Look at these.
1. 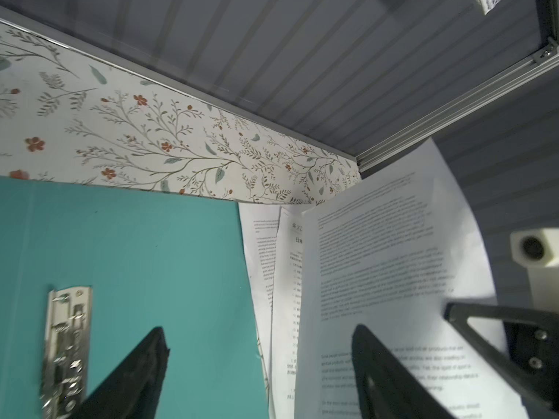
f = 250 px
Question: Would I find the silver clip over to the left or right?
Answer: Left

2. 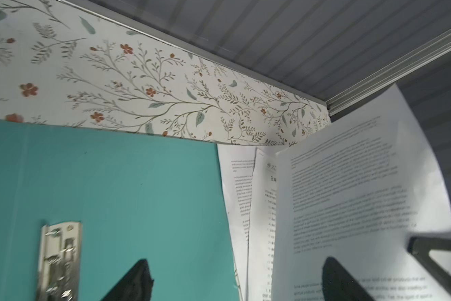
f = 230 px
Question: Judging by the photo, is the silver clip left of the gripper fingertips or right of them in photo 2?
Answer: Left

